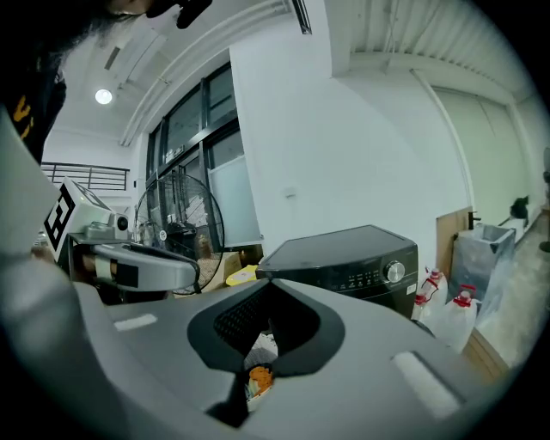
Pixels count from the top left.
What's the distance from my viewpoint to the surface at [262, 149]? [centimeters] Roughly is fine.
About 121 cm.
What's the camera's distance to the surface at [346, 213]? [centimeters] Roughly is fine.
About 99 cm.
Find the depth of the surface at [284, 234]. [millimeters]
About 1194 mm.
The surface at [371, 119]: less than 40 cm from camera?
No.
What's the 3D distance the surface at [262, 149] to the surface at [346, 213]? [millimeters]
About 995 mm.
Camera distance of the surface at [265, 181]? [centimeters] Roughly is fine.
About 122 cm.
